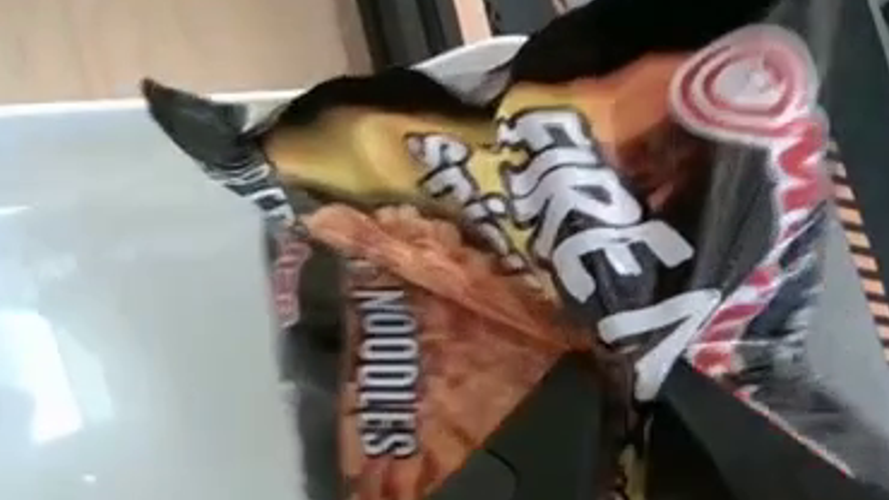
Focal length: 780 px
The distance from the camera to the dark brown-black Maruchan packet @ [488, 227] is 10 cm.
Aligning the TCP with the dark brown-black Maruchan packet @ [488, 227] requires a shift to the left.
In my own camera frame, to point at the dark brown-black Maruchan packet @ [488, 227] I have to go up.
